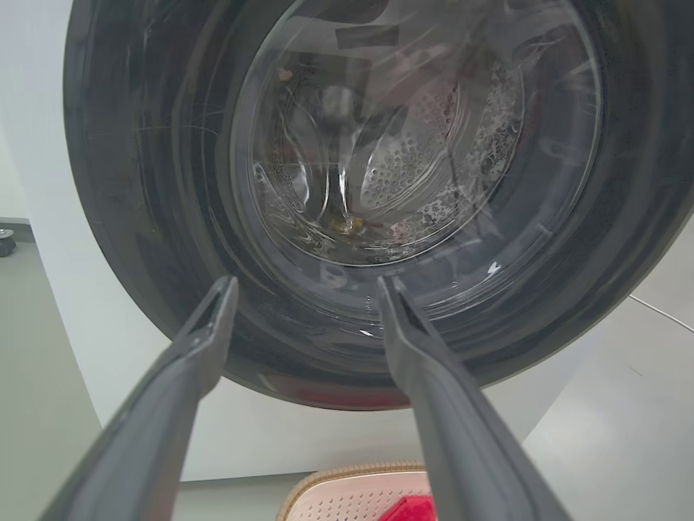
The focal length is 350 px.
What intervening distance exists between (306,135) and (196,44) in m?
0.114

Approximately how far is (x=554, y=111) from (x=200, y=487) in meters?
0.623

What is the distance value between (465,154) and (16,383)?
2.623 feet

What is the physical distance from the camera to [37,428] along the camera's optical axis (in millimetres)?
487

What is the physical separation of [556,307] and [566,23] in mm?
255

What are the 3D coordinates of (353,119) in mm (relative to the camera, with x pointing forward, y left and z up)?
(303, -5, 118)

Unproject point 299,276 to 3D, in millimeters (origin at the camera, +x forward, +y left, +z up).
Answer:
(338, 46, -15)

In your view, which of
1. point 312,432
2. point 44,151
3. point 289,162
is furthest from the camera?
point 312,432

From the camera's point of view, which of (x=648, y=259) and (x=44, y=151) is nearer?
(x=44, y=151)

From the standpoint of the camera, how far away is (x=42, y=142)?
21.7 centimetres

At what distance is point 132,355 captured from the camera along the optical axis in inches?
13.07

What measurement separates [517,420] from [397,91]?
0.500 metres

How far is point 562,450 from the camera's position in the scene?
0.720 m

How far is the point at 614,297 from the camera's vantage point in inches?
15.28

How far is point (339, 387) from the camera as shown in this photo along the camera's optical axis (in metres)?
0.352

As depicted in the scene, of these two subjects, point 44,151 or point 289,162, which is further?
point 289,162

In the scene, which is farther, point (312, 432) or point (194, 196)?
point (312, 432)

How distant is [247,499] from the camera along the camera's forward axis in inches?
18.98

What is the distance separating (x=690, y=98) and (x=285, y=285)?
35.0cm

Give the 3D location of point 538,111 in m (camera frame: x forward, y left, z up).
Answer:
(0.319, -0.161, 0.126)

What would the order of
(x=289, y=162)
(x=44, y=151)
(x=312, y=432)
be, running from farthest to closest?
(x=312, y=432), (x=289, y=162), (x=44, y=151)

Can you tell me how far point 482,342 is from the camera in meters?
0.385

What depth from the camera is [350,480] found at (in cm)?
41.1
